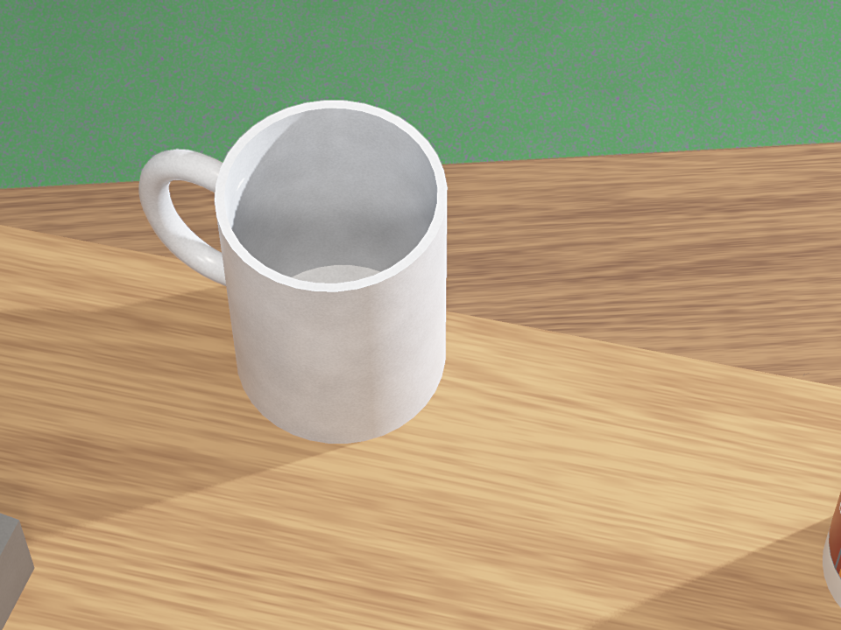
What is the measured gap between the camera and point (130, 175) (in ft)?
5.955

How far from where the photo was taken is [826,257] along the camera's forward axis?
851 millimetres

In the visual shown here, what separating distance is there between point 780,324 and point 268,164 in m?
0.191

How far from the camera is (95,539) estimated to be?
79.4 cm

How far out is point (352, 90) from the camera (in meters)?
1.856

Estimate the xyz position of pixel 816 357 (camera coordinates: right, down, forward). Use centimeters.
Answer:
(13.7, 1.5, 83.0)

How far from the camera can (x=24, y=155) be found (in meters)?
1.825

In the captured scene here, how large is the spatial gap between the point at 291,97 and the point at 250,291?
111.6 cm

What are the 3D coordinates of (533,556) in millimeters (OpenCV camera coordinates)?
(37, 80, 790)

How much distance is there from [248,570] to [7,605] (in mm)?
78

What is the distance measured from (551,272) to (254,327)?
12.9cm

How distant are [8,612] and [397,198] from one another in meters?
0.186

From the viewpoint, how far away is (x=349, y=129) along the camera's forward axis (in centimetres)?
77.6

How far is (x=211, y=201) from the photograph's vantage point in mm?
865

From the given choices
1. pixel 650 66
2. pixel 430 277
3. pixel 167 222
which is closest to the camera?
pixel 430 277

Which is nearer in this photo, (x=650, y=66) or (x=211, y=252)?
(x=211, y=252)

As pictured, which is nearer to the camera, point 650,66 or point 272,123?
point 272,123

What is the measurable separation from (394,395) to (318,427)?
0.029 m

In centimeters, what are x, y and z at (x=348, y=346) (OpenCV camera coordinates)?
(-2.3, 1.0, 75.9)

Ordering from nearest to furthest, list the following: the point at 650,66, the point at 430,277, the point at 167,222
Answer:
the point at 430,277
the point at 167,222
the point at 650,66

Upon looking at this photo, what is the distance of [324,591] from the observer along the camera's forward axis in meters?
0.784

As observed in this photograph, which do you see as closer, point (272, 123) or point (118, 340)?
point (272, 123)

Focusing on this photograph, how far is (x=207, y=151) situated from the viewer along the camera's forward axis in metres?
1.826
